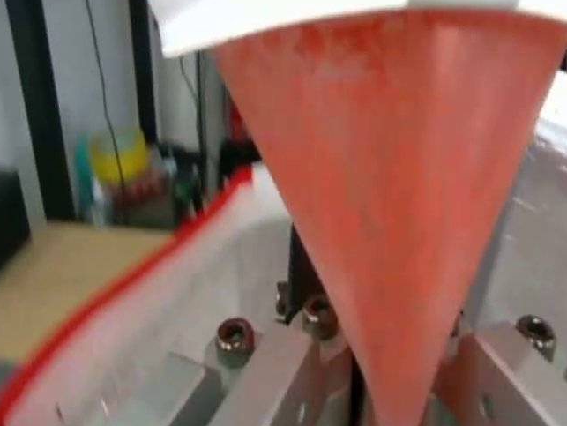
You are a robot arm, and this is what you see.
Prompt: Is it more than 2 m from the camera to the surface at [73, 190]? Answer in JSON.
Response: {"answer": false}

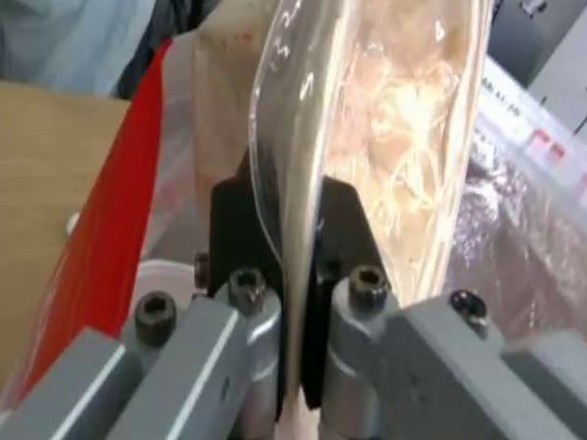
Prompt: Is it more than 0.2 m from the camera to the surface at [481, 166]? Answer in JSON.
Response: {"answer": true}

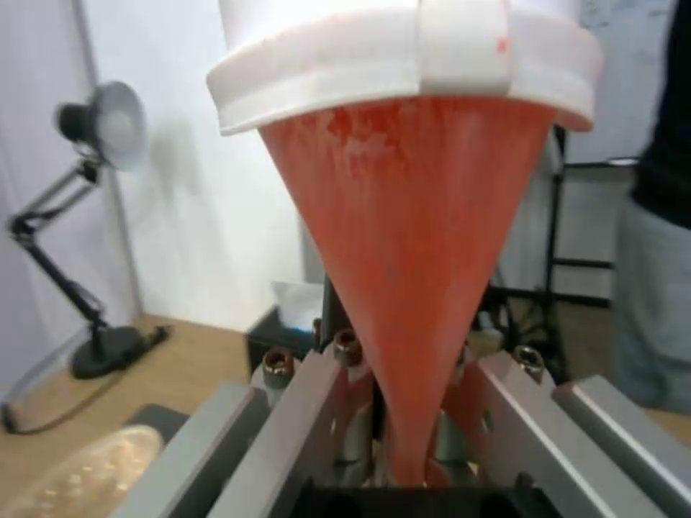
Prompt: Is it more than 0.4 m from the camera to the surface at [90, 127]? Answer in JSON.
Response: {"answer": true}

